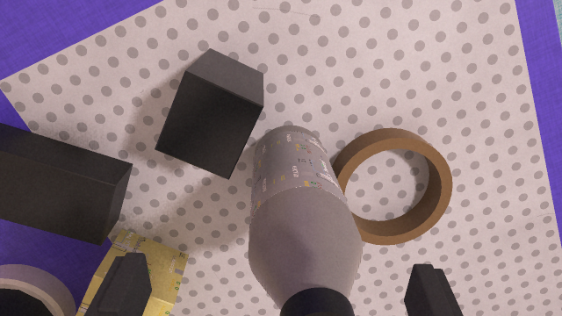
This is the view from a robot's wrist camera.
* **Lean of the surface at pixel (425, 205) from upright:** 0 degrees
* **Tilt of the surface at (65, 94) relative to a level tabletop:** 0 degrees
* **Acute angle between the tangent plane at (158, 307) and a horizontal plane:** 0 degrees
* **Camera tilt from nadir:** 22 degrees
